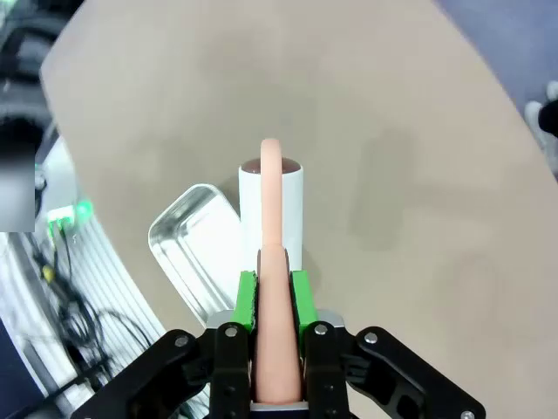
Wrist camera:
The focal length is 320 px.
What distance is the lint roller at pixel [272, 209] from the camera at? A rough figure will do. Maybe 0.17 metres.
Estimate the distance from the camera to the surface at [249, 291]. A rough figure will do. It's roughly 0.13 metres from the lens.
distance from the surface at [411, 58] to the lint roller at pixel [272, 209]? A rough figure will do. That's roughly 0.29 metres.
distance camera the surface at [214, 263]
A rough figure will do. Maybe 0.43 metres.
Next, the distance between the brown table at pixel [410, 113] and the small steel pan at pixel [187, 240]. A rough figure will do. 0.34 metres or so.
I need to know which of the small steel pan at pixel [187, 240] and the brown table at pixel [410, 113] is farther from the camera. The small steel pan, it's more distant.
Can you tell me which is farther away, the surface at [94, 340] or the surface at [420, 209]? The surface at [94, 340] is the farther one.
